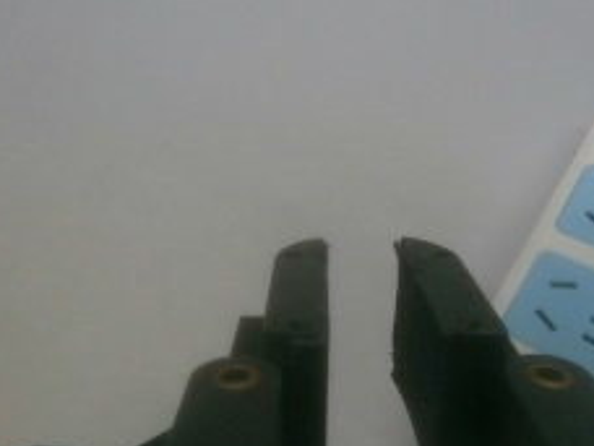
I need to know if pixel (x=209, y=95) is closer than 50 centimetres to the camera. (Y/N)
Answer: Y
In this picture, how far from the camera is pixel (x=535, y=296)?
Answer: Approximately 16.5 centimetres
Is pixel (x=199, y=97) farther from the camera than pixel (x=295, y=332)? (Y/N)
Answer: Y
How far off is pixel (x=350, y=327) from whoever took this picture?
Answer: Approximately 19.7 centimetres
